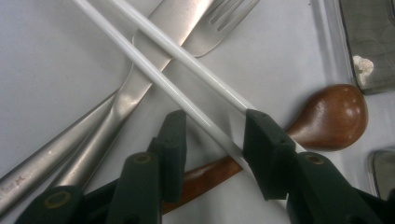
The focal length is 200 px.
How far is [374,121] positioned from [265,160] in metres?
0.135

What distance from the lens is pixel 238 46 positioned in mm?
126

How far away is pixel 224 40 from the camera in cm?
12.4

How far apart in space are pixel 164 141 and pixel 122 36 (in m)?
0.064

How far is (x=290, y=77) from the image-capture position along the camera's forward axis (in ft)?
0.442

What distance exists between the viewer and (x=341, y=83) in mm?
146

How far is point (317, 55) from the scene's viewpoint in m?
0.143

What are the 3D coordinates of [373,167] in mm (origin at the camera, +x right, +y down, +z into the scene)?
(124, 39, 141)

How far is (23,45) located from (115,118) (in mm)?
57

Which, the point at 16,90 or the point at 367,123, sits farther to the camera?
the point at 367,123

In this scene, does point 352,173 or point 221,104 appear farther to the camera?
point 352,173

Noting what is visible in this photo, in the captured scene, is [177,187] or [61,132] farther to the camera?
[61,132]

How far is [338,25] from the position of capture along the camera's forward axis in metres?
0.150

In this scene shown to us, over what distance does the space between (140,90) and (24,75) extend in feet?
0.180

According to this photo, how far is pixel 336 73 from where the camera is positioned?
5.73 inches

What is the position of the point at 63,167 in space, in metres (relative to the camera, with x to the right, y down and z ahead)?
(-0.060, 0.025, 0.091)

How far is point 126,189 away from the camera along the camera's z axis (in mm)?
53
